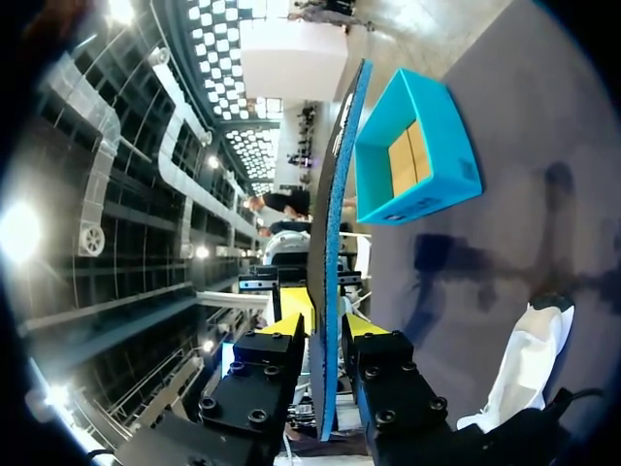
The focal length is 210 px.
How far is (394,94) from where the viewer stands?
0.403 metres

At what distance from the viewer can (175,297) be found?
4844 mm

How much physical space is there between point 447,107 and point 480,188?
19.6cm

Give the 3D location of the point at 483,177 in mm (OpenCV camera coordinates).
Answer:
(310, -120, 295)

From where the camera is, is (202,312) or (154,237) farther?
(202,312)

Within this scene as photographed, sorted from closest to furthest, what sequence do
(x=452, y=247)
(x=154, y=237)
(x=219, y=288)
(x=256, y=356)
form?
(x=256, y=356)
(x=452, y=247)
(x=154, y=237)
(x=219, y=288)

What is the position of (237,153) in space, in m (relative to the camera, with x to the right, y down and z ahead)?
(-3.301, -3.226, 6.806)

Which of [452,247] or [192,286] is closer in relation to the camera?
[452,247]

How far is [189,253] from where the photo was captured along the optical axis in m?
5.532

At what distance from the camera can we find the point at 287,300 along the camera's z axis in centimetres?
14.5

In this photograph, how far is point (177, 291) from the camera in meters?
4.946

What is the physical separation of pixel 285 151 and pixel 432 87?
7.253m

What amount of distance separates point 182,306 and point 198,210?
3189 mm

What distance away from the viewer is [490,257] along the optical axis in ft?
0.939

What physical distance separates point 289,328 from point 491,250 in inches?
14.92

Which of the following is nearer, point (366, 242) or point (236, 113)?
point (366, 242)

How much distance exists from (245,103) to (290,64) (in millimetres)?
2586

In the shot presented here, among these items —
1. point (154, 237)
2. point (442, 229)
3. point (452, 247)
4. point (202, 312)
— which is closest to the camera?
point (452, 247)

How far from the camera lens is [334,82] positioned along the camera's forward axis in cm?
420.8

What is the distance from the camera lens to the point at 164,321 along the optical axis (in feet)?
12.716

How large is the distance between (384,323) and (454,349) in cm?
37.7

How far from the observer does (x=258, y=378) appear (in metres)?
0.062

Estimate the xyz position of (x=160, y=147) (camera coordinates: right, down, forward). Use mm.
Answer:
(-4208, -2359, 3599)
